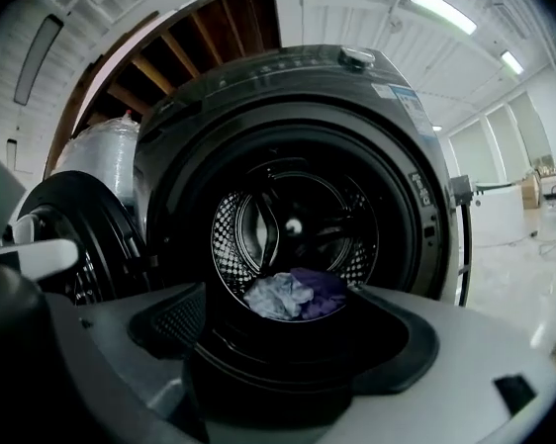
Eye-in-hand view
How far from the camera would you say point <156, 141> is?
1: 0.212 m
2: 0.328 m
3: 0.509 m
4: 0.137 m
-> 1
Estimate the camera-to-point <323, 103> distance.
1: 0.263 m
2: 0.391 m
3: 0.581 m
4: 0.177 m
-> 4
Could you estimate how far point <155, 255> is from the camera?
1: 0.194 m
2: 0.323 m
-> 1
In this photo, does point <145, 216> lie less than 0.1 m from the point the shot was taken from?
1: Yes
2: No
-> 2
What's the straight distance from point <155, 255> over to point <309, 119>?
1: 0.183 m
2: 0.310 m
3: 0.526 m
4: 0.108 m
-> 2
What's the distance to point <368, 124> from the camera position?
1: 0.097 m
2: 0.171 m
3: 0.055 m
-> 2
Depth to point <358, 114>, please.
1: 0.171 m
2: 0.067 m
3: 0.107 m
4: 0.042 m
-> 1
